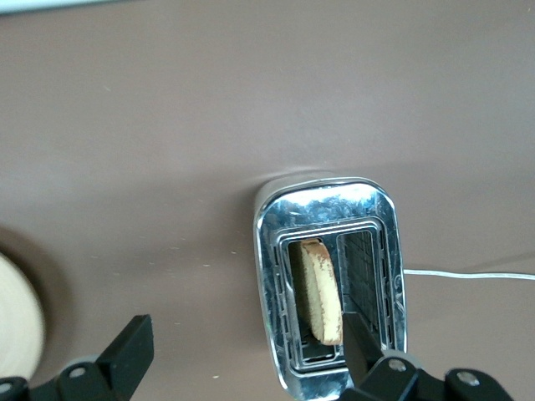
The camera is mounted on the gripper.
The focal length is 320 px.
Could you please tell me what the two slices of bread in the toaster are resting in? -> There's only one slice, in a toaster slot.
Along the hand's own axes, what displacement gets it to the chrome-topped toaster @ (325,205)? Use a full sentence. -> In the end effector's own frame, reaching the chrome-topped toaster @ (325,205) takes a move of 0.070 m right, 0.036 m up and 0.173 m forward.
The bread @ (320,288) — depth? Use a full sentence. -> From where the picture was taken, the bread @ (320,288) is about 0.323 m away.
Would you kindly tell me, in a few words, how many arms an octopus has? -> Eight arms
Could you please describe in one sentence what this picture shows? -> A slice of bread sits in one slot of a shiny-topped toaster on a plain surface, with black gripper fingers at the bottom edge and part of a pale round object at the left.
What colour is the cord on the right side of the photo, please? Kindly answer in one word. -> White
